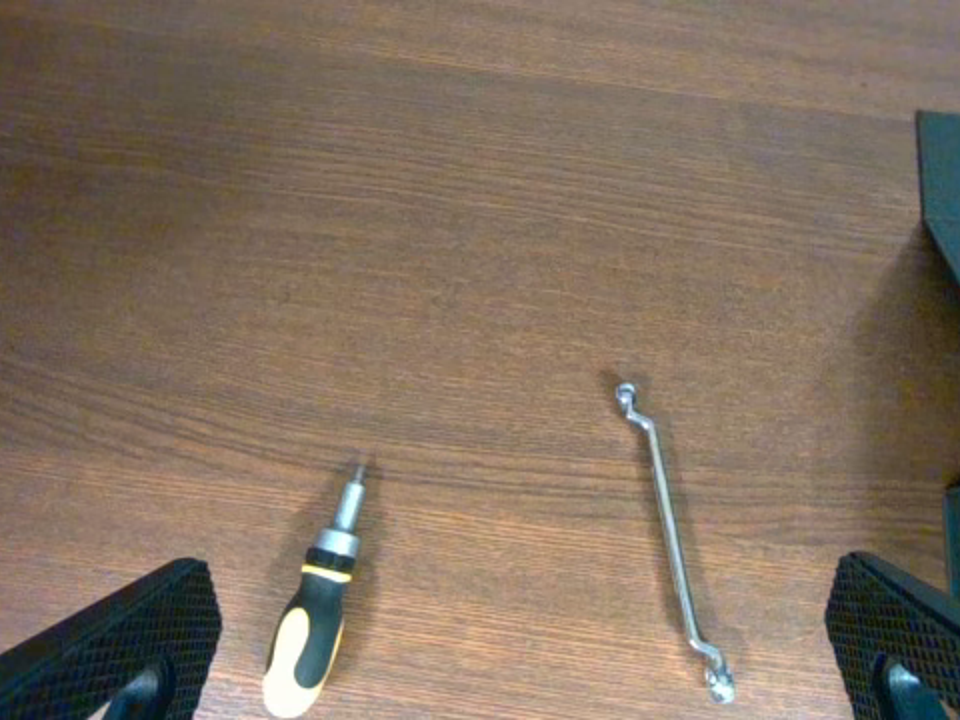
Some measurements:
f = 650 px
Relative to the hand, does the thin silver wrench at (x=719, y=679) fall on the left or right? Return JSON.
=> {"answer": "right"}
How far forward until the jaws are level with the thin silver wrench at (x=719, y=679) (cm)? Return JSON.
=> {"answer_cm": 14.3}
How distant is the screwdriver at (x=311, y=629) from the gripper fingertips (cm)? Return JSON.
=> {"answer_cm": 24.6}
